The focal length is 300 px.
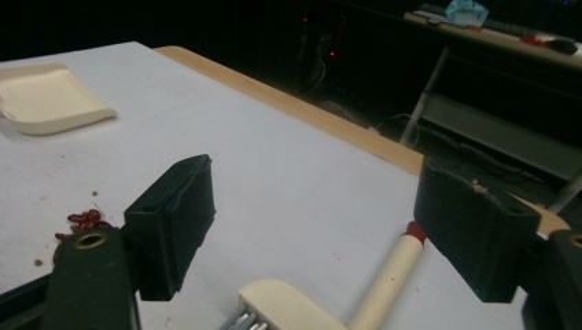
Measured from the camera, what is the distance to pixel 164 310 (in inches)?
8.33

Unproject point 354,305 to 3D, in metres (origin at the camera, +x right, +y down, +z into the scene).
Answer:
(0.051, 0.113, 0.237)

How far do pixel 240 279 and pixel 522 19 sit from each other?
64.53 inches

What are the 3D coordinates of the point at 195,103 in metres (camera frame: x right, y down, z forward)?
(-0.144, -0.092, 0.451)

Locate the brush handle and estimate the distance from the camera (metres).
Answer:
[387, 282], 0.249 metres

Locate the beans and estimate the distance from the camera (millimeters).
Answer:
(85,220), 256 millimeters

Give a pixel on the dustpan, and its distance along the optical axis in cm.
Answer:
(48,99), 39.4 cm

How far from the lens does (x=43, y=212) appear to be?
258mm

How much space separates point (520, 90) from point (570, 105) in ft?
0.61

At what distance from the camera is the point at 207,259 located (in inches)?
9.79

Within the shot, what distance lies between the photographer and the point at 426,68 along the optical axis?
4.947 feet

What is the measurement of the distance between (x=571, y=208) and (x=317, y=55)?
5.152ft

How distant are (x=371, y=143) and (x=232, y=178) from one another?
240 mm

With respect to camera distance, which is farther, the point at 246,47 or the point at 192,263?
the point at 246,47

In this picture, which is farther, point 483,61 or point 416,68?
point 416,68

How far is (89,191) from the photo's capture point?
0.28 metres

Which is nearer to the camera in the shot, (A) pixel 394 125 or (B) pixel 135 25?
(B) pixel 135 25

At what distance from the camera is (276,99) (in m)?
0.54

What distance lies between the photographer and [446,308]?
248 millimetres

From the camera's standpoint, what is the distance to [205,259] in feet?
0.81
